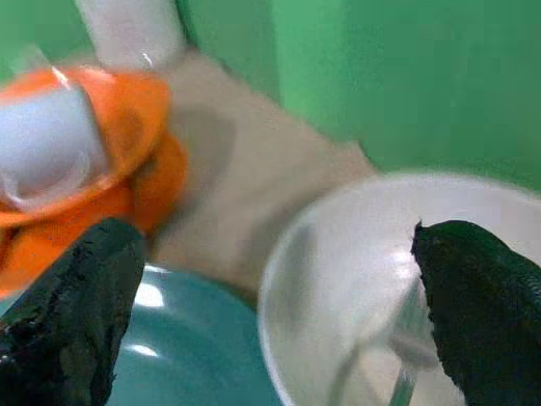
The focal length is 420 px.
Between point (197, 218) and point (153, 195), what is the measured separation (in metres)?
0.040

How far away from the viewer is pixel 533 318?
0.064 metres

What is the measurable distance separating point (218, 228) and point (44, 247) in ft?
0.367

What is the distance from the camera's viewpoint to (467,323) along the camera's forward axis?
0.080 metres

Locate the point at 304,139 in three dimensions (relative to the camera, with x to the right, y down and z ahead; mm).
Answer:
(25, -47, 316)

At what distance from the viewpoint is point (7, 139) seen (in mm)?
243

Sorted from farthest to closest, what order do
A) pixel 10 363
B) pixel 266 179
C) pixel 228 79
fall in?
1. pixel 228 79
2. pixel 266 179
3. pixel 10 363

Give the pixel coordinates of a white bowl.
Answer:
(386, 300)

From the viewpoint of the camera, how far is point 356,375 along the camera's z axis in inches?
6.83

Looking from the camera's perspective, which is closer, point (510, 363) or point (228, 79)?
point (510, 363)

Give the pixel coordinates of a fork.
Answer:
[397, 394]

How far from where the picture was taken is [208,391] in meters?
0.176

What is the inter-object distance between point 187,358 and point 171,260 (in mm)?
76

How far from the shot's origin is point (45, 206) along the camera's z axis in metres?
0.247

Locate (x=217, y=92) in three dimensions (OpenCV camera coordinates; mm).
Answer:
(-48, -99, 376)

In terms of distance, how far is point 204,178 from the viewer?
0.298 meters

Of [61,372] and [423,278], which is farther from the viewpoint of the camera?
[423,278]

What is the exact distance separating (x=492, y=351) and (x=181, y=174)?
0.256 meters

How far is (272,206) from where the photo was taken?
27.2 cm
